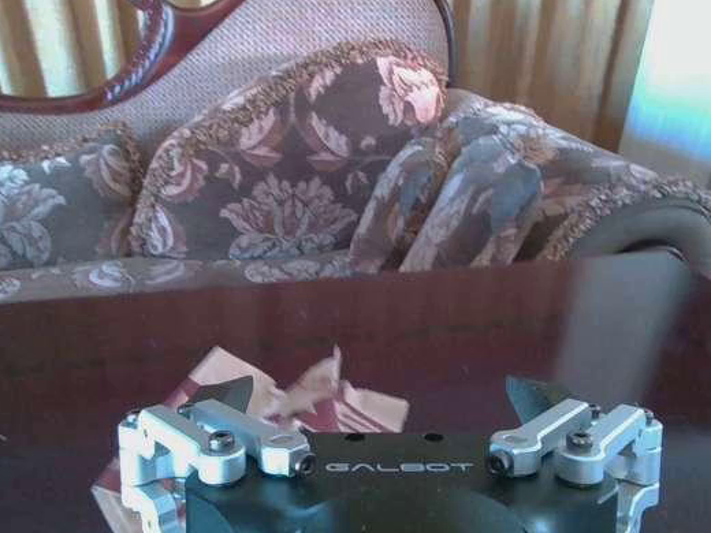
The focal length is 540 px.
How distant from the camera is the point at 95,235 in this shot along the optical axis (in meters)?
1.21

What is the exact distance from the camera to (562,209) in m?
0.82

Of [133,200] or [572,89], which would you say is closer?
[133,200]

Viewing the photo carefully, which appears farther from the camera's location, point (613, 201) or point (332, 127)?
point (332, 127)

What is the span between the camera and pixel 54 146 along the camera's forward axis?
1.21 meters

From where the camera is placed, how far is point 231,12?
1.34 meters

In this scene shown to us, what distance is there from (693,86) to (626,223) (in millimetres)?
1087

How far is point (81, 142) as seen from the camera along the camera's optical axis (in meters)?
1.22

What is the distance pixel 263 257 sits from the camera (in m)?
1.25

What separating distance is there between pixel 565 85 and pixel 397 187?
1577mm

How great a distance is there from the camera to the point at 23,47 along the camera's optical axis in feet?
5.68

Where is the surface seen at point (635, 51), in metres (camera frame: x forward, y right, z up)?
(2.125, 1.124, 0.866)

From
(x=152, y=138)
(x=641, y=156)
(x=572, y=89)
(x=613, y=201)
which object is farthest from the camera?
(x=572, y=89)

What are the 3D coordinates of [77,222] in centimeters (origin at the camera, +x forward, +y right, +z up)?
(118.9, -62.2, 10.0)

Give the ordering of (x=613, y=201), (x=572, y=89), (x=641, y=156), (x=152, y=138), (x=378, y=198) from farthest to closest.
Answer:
(x=572, y=89)
(x=641, y=156)
(x=152, y=138)
(x=378, y=198)
(x=613, y=201)

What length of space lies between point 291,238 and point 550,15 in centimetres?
152.4

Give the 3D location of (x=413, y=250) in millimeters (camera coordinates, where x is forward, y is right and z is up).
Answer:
(948, 103, 28)

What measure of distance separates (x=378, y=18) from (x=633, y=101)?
1.02 m

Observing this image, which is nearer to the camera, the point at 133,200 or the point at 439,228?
the point at 439,228

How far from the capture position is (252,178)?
1.20 m

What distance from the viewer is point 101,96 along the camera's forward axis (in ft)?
4.45

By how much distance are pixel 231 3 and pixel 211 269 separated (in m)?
0.69

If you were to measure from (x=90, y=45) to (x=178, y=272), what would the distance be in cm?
106.9
